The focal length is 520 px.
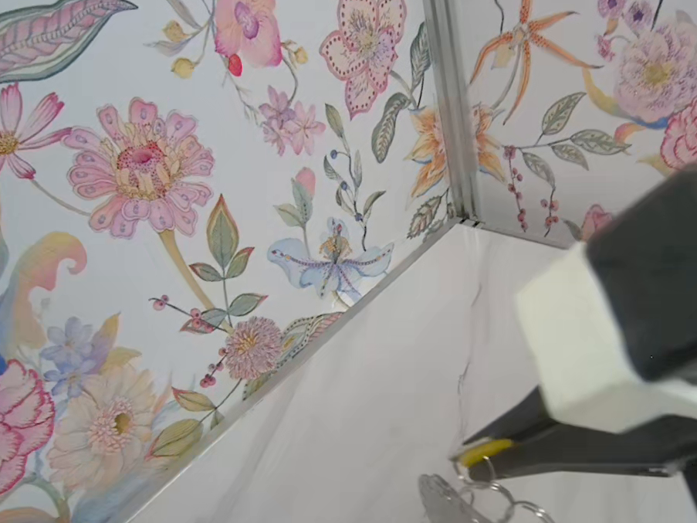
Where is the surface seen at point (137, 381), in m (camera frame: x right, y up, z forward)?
(-0.244, -0.137, 0.655)

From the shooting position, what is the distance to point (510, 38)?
782 millimetres

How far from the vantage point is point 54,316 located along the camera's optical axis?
58.7cm

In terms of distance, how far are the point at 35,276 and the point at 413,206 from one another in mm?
561

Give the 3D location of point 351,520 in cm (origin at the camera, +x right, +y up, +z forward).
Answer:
(0.5, -25.0, 51.9)

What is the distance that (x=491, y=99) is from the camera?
0.85m

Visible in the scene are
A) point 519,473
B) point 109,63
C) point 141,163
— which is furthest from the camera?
point 141,163

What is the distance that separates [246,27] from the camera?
66.7cm

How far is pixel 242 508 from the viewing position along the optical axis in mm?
574

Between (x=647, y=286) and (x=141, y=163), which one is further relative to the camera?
(x=141, y=163)

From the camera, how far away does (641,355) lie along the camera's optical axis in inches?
3.35

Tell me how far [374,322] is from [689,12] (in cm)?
54.1

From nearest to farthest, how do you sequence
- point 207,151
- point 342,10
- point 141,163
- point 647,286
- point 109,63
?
point 647,286 → point 109,63 → point 141,163 → point 207,151 → point 342,10

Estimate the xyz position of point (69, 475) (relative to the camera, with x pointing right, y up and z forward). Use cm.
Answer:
(-30.5, -22.7, 61.7)

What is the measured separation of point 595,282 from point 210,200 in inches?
24.65

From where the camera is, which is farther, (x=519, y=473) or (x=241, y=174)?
(x=241, y=174)

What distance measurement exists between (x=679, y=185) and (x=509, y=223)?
2.954 feet

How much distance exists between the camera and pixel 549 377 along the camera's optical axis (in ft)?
0.33

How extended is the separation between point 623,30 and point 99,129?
62.2cm

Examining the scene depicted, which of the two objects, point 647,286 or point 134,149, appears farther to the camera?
point 134,149

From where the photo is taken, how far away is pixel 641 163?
71.0 cm

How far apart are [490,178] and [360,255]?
28.0 cm

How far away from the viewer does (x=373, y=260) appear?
0.89 meters
